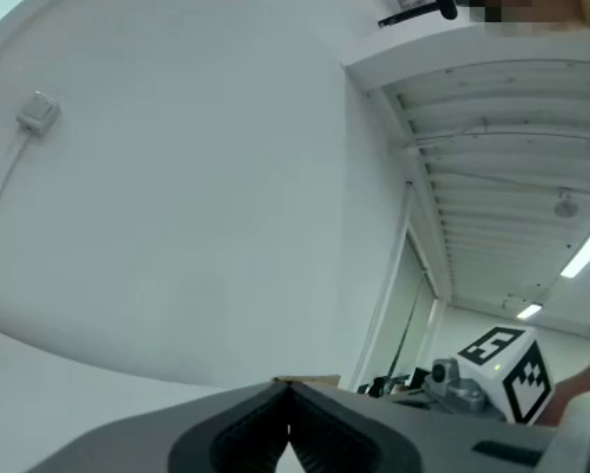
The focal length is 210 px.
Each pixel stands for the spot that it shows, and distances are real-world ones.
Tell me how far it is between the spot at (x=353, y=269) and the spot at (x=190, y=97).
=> It's about 105.5 cm.
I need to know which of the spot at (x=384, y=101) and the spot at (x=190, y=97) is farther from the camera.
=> The spot at (x=384, y=101) lies farther out.
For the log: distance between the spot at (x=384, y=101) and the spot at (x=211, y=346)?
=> roughly 159.7 cm
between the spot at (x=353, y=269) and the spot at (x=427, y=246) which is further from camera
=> The spot at (x=427, y=246) lies farther out.
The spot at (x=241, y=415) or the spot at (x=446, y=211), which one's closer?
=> The spot at (x=241, y=415) is nearer the lens.
